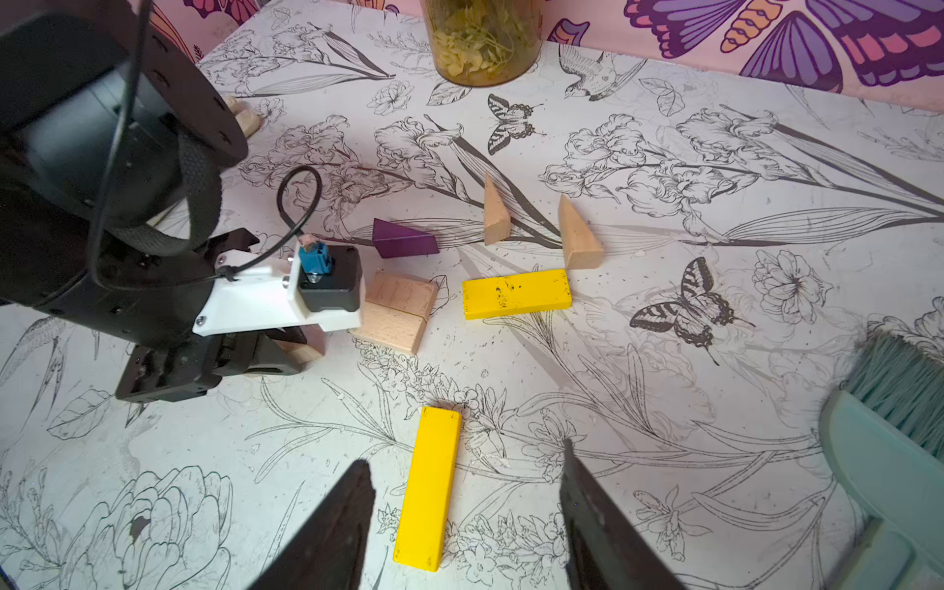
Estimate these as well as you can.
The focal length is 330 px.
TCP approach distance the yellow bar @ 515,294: 0.190 meters
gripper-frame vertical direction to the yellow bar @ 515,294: down
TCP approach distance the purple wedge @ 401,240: 0.227 meters
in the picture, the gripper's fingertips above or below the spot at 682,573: above
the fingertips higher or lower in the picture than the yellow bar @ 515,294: lower
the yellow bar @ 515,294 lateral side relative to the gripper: right
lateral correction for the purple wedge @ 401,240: left
